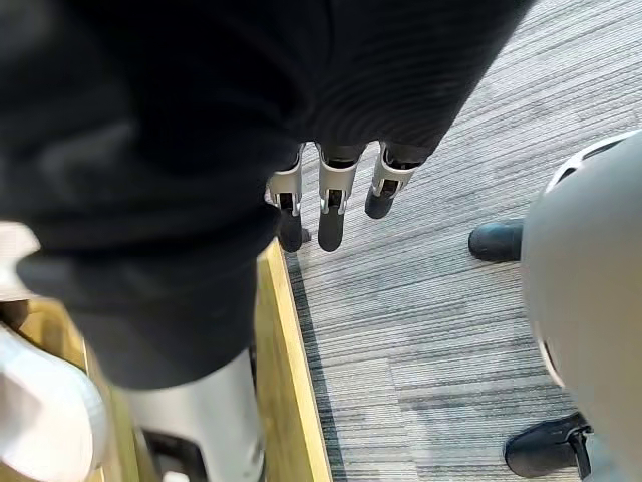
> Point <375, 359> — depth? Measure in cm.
58.9 cm
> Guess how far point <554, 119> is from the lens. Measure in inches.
19.0 in
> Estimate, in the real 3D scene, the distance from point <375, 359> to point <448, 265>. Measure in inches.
8.9 in
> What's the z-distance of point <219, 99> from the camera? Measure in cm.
4.3 cm
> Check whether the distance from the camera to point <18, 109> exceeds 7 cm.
nope
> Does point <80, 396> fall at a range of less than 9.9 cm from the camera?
nope
